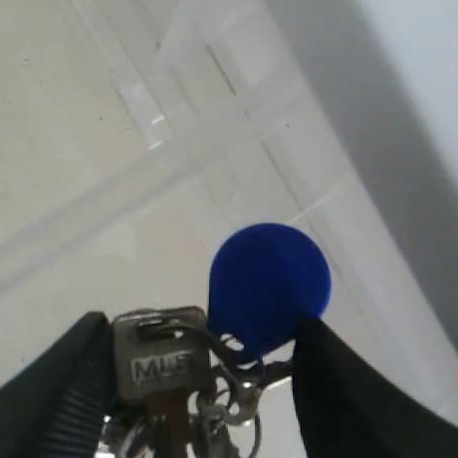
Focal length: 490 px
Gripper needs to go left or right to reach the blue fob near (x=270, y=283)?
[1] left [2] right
[2] right
